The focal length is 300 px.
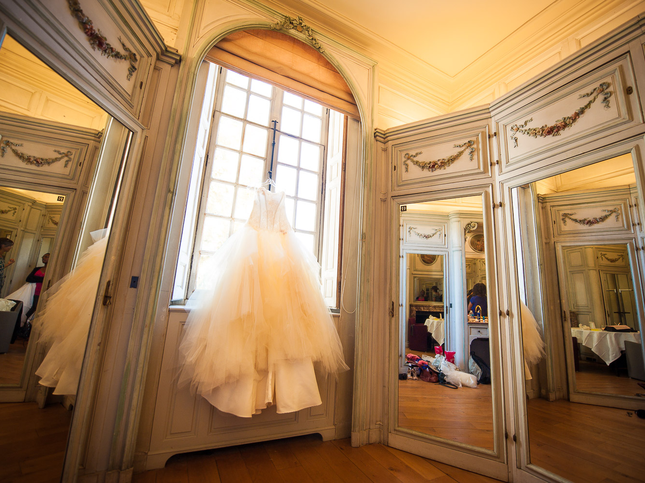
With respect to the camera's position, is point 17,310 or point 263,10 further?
point 263,10

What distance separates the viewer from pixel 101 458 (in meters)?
1.55

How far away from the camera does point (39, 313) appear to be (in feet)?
3.92

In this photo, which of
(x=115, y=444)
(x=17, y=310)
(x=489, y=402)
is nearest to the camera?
(x=17, y=310)

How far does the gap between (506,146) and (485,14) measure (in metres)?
1.31

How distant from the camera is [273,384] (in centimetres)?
177

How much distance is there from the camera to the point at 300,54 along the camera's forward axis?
2.46 metres

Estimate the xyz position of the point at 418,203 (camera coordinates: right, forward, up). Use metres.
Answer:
(0.78, 2.38, 0.31)

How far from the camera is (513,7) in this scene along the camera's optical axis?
2.40m

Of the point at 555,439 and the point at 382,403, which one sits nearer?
the point at 555,439

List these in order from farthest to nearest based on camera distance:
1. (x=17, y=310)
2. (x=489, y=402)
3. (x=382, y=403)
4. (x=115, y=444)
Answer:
(x=382, y=403) > (x=489, y=402) > (x=115, y=444) > (x=17, y=310)

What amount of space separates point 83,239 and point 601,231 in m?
2.69

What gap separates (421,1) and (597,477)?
3332mm

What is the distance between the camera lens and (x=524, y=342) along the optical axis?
1.84 meters

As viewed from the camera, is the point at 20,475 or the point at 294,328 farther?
the point at 294,328

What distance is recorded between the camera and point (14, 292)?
110 cm

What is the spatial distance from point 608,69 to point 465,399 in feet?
7.16

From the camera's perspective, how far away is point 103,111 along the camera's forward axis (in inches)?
57.3

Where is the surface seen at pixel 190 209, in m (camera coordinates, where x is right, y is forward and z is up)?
(-0.92, 2.09, 0.22)

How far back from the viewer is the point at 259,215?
2.18 metres

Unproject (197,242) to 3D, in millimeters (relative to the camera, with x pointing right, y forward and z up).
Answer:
(-942, 2258, -6)

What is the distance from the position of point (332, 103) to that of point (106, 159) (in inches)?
70.3

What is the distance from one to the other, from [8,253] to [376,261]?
6.79ft
